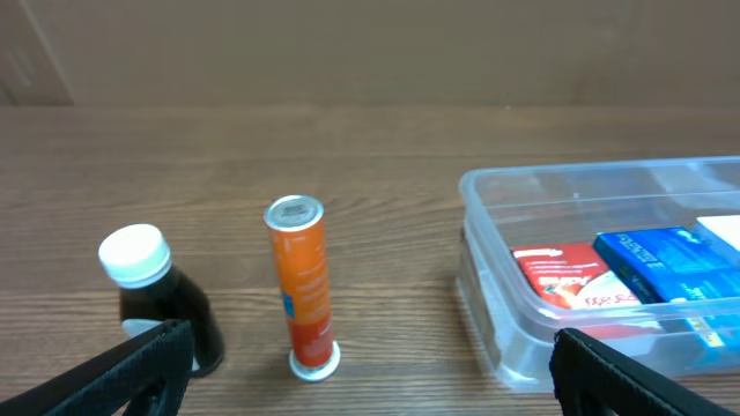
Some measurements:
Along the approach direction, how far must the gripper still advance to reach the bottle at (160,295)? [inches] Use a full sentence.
To be level with the bottle at (160,295), the gripper must still advance 3.7 in.
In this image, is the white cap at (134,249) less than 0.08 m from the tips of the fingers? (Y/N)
N
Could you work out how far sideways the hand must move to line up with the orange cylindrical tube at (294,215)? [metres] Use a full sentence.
The lateral move that lines the hand up with the orange cylindrical tube at (294,215) is 0.036 m left.
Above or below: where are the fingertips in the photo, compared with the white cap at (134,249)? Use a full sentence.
The fingertips appear below the white cap at (134,249) in the photo.
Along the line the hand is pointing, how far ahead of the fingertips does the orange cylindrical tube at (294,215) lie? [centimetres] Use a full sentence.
The along-axis distance from the fingertips to the orange cylindrical tube at (294,215) works out to 8.9 cm.
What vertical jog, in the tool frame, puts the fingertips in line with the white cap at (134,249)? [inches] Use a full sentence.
The TCP, moving up or down in the gripper's frame to center on the white cap at (134,249), needs to go 1.2 in down.
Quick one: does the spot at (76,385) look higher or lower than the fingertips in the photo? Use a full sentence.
In the photo, the spot at (76,385) appears lower than the fingertips.
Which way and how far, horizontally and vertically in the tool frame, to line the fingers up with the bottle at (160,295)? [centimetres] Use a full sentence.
Aligning the claw with the bottle at (160,295) in gripper coordinates takes 11.6 cm left and 6.1 cm down.
